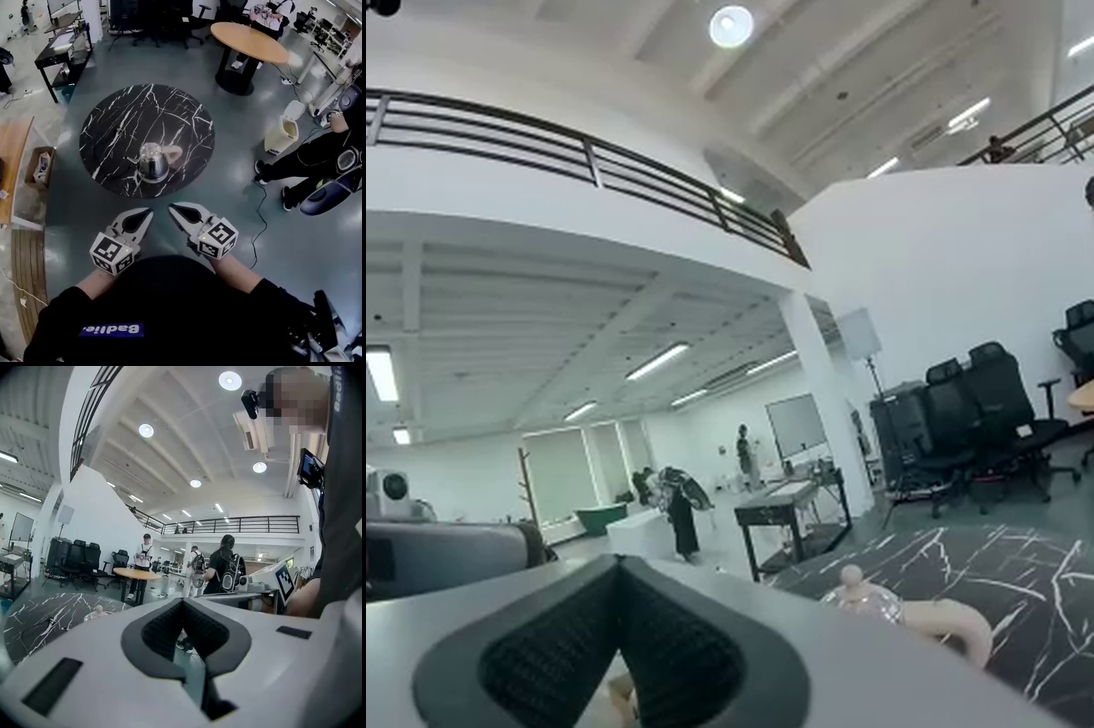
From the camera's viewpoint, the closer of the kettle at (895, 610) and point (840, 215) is the kettle at (895, 610).
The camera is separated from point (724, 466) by 6.56 meters.
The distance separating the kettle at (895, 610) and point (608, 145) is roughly 3.33 meters.
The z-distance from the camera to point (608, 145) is 2.50 meters.
